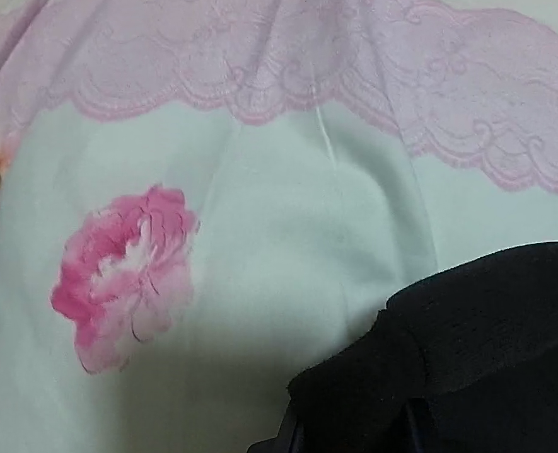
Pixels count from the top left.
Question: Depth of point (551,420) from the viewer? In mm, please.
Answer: 96 mm

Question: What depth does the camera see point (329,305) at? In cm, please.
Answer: 13.8 cm

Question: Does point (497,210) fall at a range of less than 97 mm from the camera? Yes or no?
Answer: no

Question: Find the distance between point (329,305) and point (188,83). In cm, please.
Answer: 12.8 cm

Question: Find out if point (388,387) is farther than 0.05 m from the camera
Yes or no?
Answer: yes

